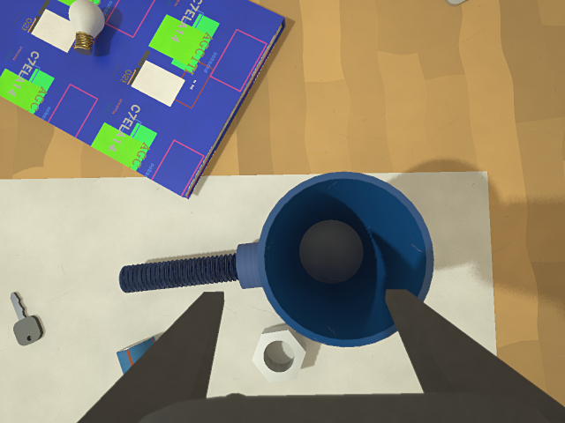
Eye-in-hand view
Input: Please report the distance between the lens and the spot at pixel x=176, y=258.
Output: The spot at pixel x=176, y=258 sits about 27.1 centimeters away.
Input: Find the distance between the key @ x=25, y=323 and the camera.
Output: Estimated at 27.3 centimeters.
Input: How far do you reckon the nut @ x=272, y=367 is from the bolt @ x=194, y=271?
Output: They're about 8.4 centimeters apart.
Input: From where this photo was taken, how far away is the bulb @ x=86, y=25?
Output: Close to 26.1 centimeters.
